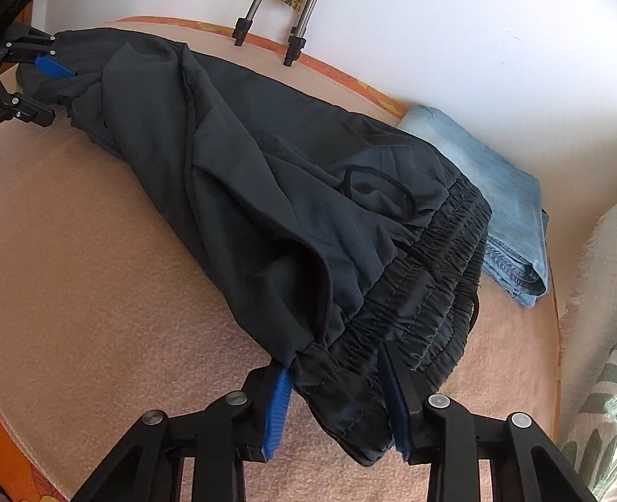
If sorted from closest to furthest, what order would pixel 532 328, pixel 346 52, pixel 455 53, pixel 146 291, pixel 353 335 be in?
pixel 353 335
pixel 146 291
pixel 532 328
pixel 455 53
pixel 346 52

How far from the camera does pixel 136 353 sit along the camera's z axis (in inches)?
5.11

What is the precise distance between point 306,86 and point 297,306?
338 mm

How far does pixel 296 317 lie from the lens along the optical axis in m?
0.114

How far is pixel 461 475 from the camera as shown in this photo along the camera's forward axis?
3.9 cm

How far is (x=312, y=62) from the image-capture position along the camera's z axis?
422 millimetres

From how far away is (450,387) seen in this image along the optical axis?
0.175 meters

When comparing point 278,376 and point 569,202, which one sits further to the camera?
point 569,202

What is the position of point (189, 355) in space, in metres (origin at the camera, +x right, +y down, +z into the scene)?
(-0.066, 0.055, 0.140)

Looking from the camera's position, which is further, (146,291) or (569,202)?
(569,202)

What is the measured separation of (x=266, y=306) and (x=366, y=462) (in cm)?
7.4

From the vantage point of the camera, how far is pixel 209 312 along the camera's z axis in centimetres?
15.7

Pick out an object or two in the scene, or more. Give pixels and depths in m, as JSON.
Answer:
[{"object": "jeans", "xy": [501, 182], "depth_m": 0.322}]

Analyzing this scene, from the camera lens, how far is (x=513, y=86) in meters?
0.306

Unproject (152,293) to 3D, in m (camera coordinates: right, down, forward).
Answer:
(-0.093, 0.023, 0.151)

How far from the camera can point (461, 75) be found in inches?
13.61

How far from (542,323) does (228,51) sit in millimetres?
585

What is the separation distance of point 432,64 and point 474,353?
42.6 centimetres
